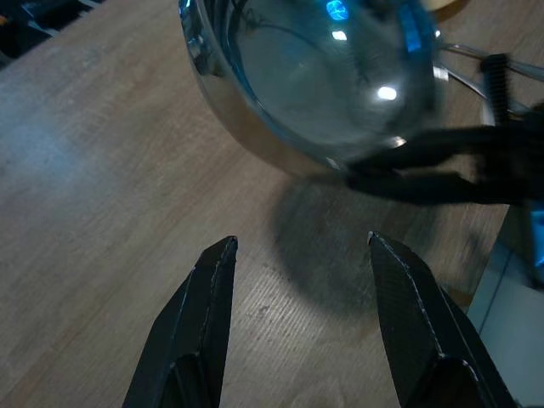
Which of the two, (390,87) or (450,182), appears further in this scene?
(390,87)

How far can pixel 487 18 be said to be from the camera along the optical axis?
410 millimetres

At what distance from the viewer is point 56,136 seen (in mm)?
380

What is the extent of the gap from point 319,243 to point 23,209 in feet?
0.92

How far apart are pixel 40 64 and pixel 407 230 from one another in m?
0.51

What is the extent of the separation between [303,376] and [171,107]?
1.004 ft

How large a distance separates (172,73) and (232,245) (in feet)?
1.25

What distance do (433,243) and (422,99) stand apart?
0.12 metres

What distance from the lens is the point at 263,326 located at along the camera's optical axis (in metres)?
0.26

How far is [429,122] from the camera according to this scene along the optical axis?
22.9cm

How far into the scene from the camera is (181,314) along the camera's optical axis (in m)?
0.07

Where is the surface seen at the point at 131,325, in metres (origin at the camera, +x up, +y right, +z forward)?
(-0.096, -0.115, 0.274)

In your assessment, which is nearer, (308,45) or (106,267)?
(308,45)

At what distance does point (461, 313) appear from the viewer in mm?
73

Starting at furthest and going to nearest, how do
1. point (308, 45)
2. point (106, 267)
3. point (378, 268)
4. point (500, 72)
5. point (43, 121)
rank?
1. point (43, 121)
2. point (106, 267)
3. point (308, 45)
4. point (500, 72)
5. point (378, 268)

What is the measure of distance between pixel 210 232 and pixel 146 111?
0.591 ft

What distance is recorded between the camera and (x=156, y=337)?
70 mm

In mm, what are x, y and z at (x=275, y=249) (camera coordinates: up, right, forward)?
(-37, 0, 292)

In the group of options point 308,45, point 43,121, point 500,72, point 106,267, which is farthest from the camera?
point 43,121

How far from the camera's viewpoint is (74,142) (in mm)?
372

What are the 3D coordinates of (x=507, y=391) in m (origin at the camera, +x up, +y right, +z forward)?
(-0.033, 0.042, 0.062)

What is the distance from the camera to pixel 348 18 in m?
0.24
